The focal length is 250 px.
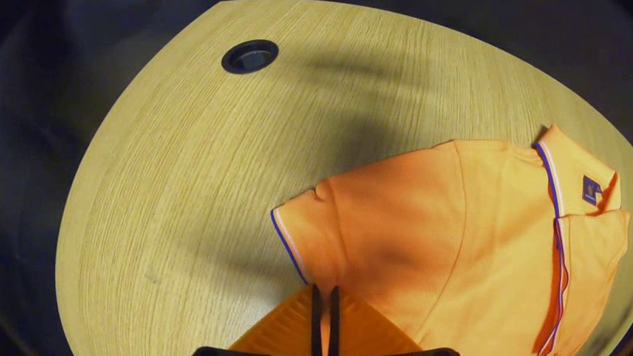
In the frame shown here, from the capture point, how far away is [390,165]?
0.165 metres

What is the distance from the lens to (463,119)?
0.182 metres

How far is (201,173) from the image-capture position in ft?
0.586

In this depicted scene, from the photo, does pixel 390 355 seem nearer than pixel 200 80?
Yes

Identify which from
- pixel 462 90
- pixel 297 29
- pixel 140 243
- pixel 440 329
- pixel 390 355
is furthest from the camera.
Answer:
pixel 297 29

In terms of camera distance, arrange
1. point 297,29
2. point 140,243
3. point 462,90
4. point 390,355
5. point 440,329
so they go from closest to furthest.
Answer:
point 390,355 → point 440,329 → point 140,243 → point 462,90 → point 297,29

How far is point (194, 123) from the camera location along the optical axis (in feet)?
0.641

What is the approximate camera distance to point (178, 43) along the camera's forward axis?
0.817 ft

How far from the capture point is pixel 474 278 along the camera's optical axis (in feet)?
0.434

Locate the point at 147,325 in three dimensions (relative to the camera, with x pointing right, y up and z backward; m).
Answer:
(-0.148, -0.139, -0.136)

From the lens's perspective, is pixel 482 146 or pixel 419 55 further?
pixel 419 55

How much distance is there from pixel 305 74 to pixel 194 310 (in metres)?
0.241

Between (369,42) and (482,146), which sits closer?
(482,146)

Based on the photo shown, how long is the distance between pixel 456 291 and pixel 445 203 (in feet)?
0.232

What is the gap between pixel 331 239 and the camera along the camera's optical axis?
15.1cm

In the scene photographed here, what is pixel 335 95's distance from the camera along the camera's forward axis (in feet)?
0.643

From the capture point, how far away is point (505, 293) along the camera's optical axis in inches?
4.91

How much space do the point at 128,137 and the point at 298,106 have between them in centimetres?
17.9

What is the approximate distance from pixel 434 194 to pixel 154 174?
0.732ft

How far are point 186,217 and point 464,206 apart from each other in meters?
0.204

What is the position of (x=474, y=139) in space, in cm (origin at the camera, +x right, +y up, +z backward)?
(13.1, 3.9, -17.5)

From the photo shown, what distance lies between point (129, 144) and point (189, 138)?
0.079 meters

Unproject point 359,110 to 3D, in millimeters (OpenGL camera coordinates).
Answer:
(34, 62, -190)
